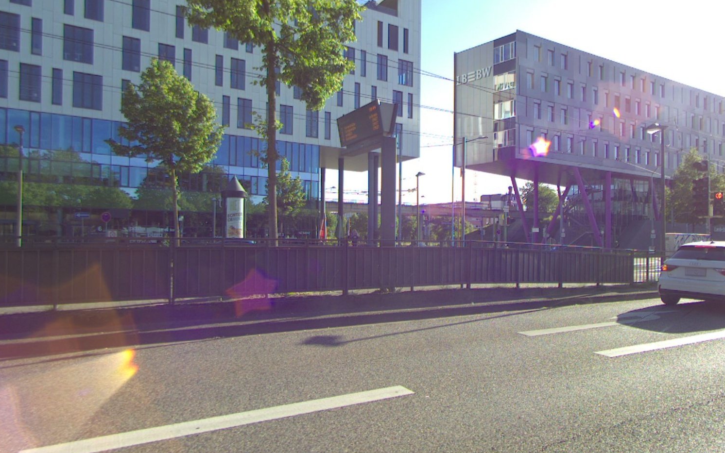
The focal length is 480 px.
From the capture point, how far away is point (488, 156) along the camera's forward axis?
214 feet

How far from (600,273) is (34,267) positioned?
11.8 meters

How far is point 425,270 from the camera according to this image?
926cm

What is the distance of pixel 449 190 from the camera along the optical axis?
41.0m

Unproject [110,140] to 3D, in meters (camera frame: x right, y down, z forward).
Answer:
(-9.02, -2.97, 17.35)

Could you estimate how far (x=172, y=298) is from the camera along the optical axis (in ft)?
23.3

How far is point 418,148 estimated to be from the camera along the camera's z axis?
178ft

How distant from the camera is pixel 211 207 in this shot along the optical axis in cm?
4317

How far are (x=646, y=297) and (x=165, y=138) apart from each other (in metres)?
15.9

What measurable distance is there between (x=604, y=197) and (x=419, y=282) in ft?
235

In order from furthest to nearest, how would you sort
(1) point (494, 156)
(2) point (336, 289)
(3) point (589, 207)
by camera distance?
(3) point (589, 207) > (1) point (494, 156) > (2) point (336, 289)

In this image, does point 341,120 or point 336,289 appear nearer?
point 336,289

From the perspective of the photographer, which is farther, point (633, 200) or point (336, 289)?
point (633, 200)

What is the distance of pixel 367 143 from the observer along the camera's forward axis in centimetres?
967

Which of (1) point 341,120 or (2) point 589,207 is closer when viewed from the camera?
(1) point 341,120

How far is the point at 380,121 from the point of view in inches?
357

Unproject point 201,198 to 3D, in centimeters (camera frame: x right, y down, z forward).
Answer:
(-1424, -236, 4274)

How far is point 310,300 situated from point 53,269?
3.64 meters

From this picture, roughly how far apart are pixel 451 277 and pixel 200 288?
4829 millimetres

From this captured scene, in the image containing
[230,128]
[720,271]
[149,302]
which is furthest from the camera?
[230,128]

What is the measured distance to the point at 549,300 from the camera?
9.95 meters

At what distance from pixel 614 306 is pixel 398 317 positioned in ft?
15.9

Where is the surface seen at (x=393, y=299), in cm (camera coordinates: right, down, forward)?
(57, 128, 871)
